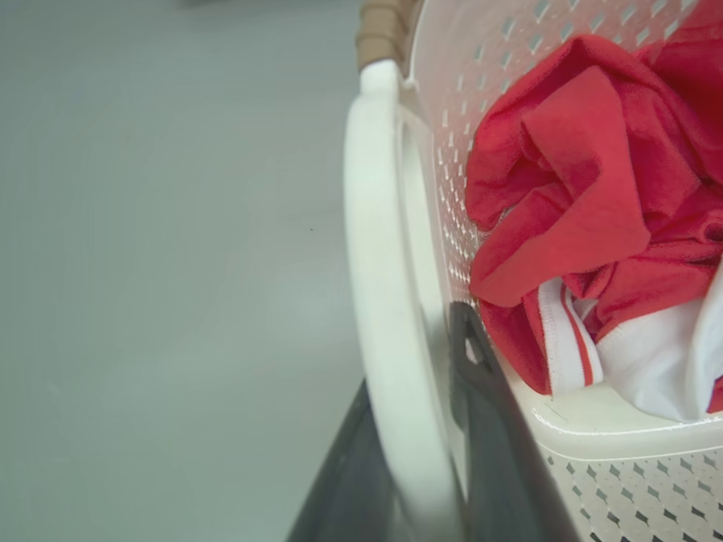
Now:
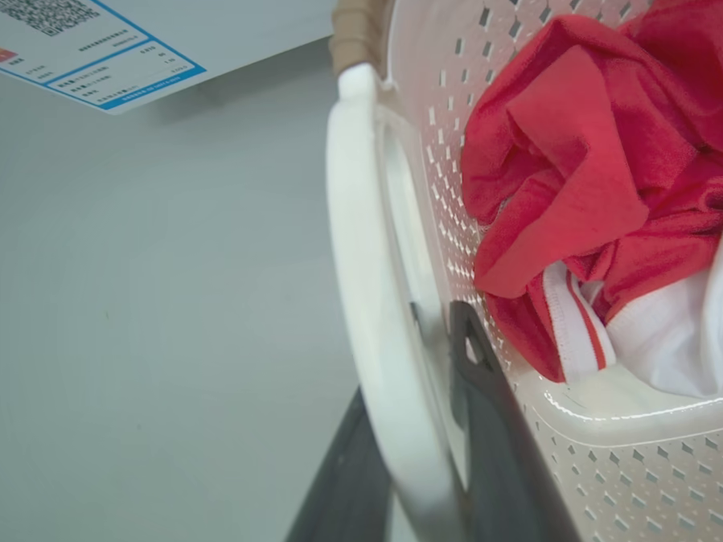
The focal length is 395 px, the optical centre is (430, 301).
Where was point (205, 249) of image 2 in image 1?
[183, 60]
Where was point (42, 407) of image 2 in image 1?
[35, 188]
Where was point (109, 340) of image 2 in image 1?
[99, 131]
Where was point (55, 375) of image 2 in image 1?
[49, 161]
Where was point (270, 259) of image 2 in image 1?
[235, 68]
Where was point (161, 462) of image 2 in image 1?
[139, 229]
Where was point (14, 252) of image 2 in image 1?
[19, 61]
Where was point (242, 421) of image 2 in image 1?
[208, 193]
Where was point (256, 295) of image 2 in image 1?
[223, 96]
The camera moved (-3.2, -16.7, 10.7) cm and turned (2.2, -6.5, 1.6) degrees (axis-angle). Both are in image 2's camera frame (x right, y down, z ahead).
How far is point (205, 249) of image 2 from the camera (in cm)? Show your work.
Match in image 1: (183, 60)
Lens distortion: too large to triangulate
Estimated depth ~ 28.0 cm
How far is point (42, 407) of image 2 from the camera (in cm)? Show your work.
Match in image 1: (35, 188)
Lens distortion: too large to triangulate
Estimated depth ~ 29.4 cm
